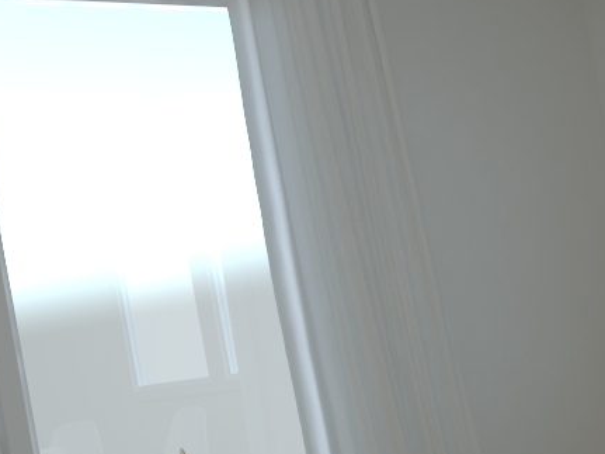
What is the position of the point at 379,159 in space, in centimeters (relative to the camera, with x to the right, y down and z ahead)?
(27, -24, 434)

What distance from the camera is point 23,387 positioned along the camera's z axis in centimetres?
348

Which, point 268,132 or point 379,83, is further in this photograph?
point 379,83

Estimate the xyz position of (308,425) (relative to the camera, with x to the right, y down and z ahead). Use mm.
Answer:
(21, 627, 3967)

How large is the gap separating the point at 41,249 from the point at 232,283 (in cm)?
67

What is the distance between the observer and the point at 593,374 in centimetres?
511

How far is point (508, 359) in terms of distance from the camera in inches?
187

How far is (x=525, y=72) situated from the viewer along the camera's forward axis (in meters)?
5.13

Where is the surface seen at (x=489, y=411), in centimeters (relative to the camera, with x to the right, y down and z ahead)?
(70, 69, 463)

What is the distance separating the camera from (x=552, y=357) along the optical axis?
16.2ft

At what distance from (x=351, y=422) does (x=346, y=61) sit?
48.9 inches

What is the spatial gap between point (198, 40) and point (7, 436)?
4.67 feet

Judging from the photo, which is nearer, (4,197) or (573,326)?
(4,197)

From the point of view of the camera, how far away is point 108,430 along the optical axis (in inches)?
144

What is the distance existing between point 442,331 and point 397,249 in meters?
0.35

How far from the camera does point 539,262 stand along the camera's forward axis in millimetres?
4984

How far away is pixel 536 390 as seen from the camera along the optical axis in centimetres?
484

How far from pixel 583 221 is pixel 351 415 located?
5.67 feet

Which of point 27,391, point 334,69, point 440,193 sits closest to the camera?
point 27,391

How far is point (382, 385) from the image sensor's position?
4103 millimetres

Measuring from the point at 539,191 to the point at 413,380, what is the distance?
1.21 m

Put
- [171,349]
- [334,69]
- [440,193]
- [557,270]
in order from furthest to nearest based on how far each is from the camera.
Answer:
1. [557,270]
2. [440,193]
3. [334,69]
4. [171,349]

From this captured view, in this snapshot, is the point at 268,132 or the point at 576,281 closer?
the point at 268,132
